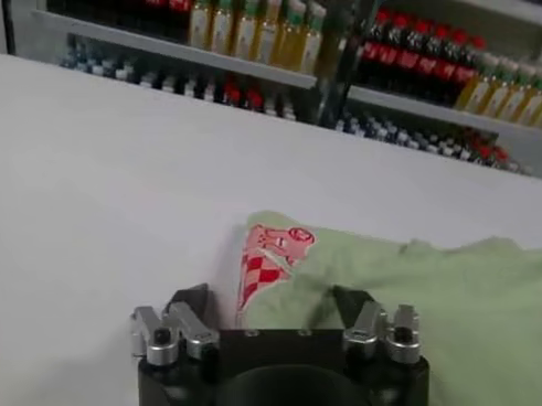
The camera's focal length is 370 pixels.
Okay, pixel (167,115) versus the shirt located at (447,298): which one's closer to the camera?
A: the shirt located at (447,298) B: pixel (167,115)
A

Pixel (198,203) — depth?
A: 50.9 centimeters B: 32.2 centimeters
B

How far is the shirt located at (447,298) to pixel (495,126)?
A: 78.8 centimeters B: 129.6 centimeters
B

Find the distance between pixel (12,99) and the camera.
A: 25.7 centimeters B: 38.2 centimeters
B

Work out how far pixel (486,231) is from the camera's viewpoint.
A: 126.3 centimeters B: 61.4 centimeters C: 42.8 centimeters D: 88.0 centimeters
C

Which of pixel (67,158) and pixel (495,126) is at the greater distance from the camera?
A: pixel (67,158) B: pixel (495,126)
B

